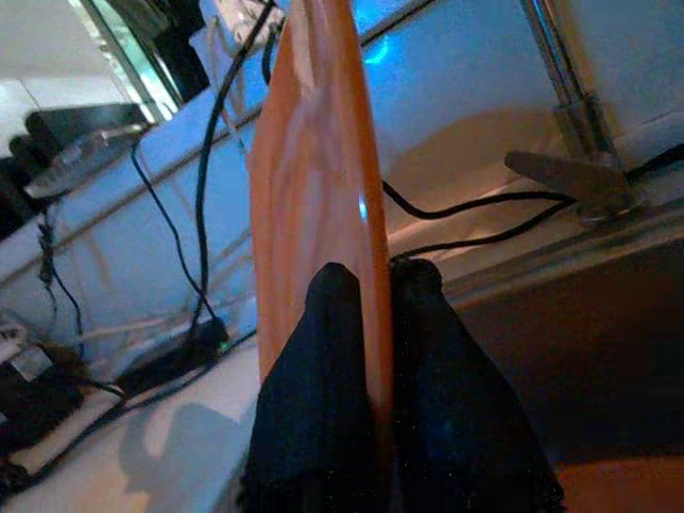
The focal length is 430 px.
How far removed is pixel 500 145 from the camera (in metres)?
0.351

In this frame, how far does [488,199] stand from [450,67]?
4.34 inches

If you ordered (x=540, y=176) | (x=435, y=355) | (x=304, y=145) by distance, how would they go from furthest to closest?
(x=540, y=176)
(x=304, y=145)
(x=435, y=355)

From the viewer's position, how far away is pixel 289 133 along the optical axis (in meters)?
0.164

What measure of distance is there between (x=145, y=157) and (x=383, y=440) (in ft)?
1.402

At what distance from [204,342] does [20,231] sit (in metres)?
0.270

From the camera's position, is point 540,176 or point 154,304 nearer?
point 540,176

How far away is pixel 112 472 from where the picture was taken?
36.2 centimetres

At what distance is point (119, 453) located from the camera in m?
0.389

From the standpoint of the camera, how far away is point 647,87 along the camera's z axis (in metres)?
0.310

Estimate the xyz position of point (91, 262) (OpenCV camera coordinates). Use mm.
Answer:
(-310, 11, 523)

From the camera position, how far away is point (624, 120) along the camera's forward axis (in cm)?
32.2

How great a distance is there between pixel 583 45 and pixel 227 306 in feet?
1.386

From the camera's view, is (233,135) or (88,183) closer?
(233,135)

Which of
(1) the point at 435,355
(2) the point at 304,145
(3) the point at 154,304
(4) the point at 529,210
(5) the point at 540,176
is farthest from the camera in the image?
(3) the point at 154,304

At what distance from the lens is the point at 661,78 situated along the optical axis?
12.03 inches

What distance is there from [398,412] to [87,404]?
645 millimetres

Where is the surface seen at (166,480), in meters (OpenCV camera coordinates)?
(-0.126, 0.164, 0.303)

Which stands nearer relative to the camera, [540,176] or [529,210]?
[540,176]

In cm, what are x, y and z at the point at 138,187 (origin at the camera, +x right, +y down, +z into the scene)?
(-21.1, -6.8, 43.9)

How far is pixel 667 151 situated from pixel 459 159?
15.5cm

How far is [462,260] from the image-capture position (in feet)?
1.196

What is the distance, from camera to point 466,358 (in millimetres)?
62
